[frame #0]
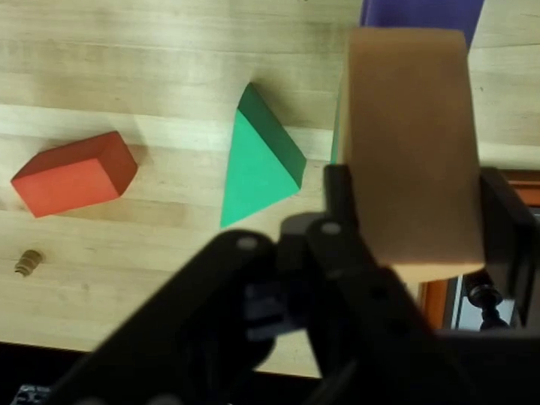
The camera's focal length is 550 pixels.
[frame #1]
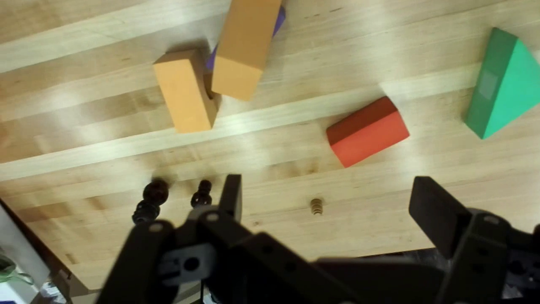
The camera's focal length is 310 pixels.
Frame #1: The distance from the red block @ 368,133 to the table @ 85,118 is 32.3 cm.
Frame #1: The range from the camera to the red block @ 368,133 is 31.7 cm.
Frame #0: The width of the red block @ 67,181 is 4.9 cm.
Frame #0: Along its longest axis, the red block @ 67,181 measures 8.4 cm.
